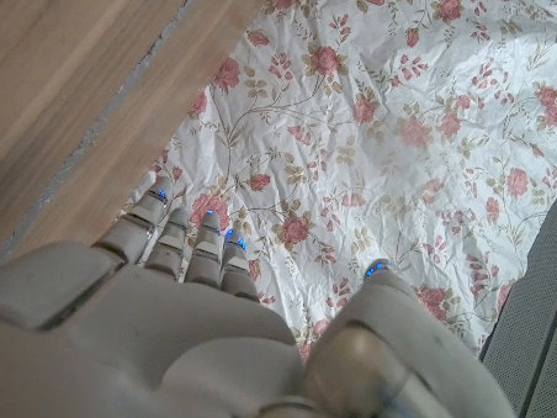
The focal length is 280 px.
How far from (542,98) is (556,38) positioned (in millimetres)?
123

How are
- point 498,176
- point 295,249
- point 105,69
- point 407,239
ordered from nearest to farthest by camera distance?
point 105,69 < point 295,249 < point 407,239 < point 498,176

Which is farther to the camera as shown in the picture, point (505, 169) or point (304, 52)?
point (505, 169)

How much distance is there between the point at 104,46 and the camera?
189 mm

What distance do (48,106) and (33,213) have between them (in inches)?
4.14

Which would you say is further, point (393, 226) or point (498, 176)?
point (498, 176)

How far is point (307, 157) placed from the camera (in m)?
0.59

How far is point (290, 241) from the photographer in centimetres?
58.1

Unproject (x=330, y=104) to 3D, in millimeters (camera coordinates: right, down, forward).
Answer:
(105, -204, 612)

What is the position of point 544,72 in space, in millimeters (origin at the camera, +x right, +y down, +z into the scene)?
(632, -304, 777)

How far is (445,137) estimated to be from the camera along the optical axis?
675 mm

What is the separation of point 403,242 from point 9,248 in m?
0.67

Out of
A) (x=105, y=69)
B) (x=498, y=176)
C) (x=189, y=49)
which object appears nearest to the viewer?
(x=105, y=69)

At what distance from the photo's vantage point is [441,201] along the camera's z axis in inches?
26.18

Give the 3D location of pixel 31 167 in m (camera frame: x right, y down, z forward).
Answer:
(-0.184, -0.029, 0.183)

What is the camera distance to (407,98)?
643 millimetres

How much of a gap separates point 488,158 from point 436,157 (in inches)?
6.33

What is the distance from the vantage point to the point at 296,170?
580mm

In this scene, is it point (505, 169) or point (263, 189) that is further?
point (505, 169)

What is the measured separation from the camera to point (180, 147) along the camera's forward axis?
1.691 ft

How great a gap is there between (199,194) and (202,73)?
0.20 metres

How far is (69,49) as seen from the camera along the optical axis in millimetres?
160

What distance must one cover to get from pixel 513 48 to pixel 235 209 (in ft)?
2.40
